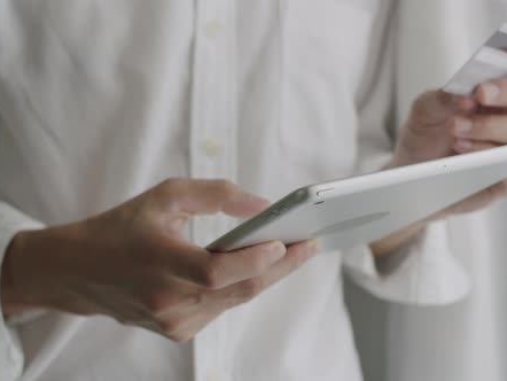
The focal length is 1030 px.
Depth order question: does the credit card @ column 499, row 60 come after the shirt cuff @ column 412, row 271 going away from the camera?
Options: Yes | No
No
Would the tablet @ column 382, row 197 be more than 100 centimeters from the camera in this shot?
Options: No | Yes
No
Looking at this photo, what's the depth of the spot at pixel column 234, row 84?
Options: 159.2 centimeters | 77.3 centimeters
77.3 centimeters
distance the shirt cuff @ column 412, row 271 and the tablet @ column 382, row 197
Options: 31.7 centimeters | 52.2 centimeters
31.7 centimeters
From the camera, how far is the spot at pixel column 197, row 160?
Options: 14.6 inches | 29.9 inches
29.9 inches
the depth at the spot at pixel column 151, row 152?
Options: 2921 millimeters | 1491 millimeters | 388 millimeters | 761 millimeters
761 millimeters
